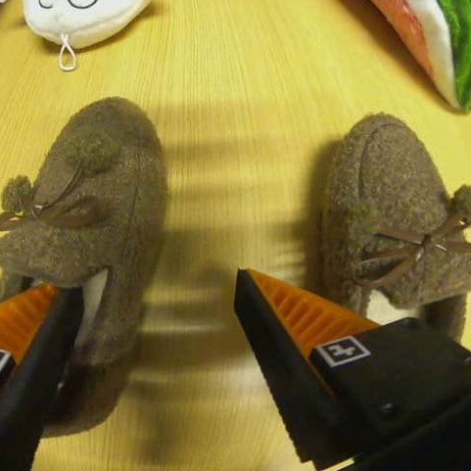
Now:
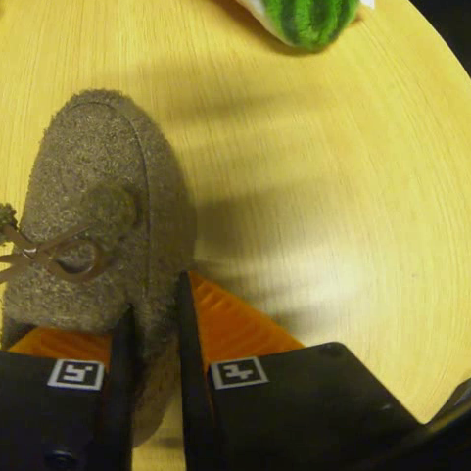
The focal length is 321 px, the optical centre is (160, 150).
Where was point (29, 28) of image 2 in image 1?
[218, 33]
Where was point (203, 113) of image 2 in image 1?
hidden
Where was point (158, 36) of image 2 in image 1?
[361, 75]
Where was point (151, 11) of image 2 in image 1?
[346, 50]
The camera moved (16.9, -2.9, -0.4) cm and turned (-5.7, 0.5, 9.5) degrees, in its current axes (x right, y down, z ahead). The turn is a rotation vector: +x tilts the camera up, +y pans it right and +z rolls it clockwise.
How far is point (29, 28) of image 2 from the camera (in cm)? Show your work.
Match in image 1: (218, 33)
Lens distortion: too large to triangulate
Depth by eye ≈ 29.6 cm
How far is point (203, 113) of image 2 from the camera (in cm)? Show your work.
Match in image 1: hidden, so can't triangulate
Depth by eye ≈ 20.4 cm
